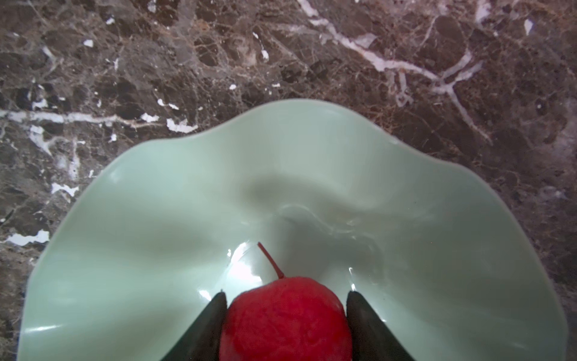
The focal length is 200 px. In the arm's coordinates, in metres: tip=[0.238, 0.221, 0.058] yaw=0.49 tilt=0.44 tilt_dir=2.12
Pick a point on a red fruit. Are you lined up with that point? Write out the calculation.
Red fruit: at (285, 321)
Where the gripper would land: (287, 300)
Offset right in the image ≈ 0.000 m
Offset up in the image ≈ 0.008 m, after correcting for the viewing angle (in raw pixels, the point is below the landing spot)
Image right, in the arm's axes = (cos(yaw), sin(yaw)) = (cos(0.49), sin(0.49)) = (0.882, 0.471)
Image up, in the arm's axes = (-sin(yaw), cos(yaw)) = (-0.471, 0.882)
Move = offset right × image right + offset up × image up = 0.000 × (0.882, 0.471) + 0.008 × (-0.471, 0.882) = (-0.004, 0.007) m
Goal = tip + move = (0.238, 0.221) + (-0.004, 0.007) = (0.234, 0.228) m
Length of the move = √((-0.004)² + 0.007²) = 0.008 m
Lined up (within 0.02 m)? 0.008 < 0.02, so yes
